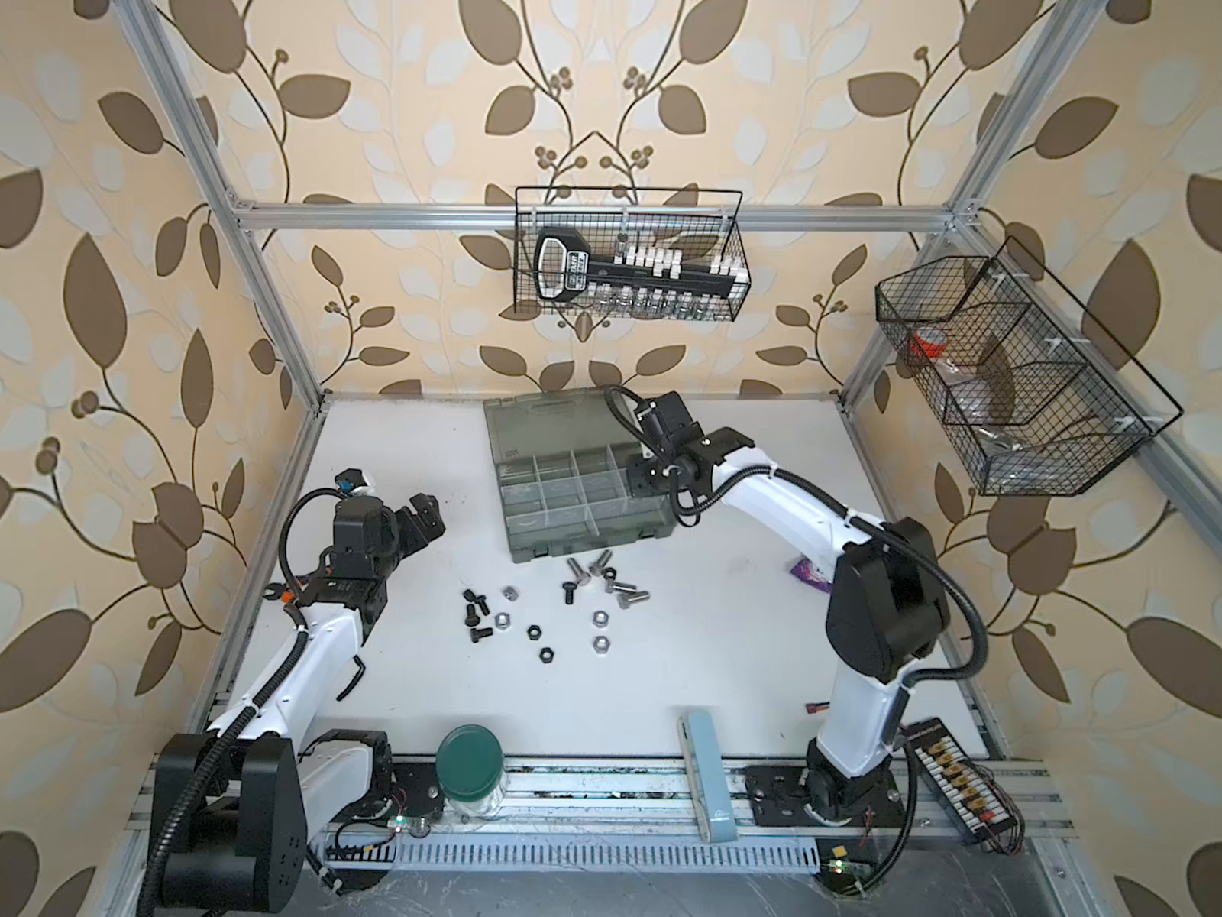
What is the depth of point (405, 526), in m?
0.777
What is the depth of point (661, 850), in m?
0.719
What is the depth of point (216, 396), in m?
0.920
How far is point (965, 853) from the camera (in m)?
0.712
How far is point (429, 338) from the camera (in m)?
1.145
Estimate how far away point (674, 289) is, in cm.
86.6
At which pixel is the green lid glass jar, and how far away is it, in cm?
(470, 762), 68.6 cm
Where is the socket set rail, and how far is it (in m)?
(628, 281), 0.858 m
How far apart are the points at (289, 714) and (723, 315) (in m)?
0.795
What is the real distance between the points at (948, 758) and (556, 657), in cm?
55.5
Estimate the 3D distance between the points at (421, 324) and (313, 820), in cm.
85.3
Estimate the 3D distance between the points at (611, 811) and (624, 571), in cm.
35.1
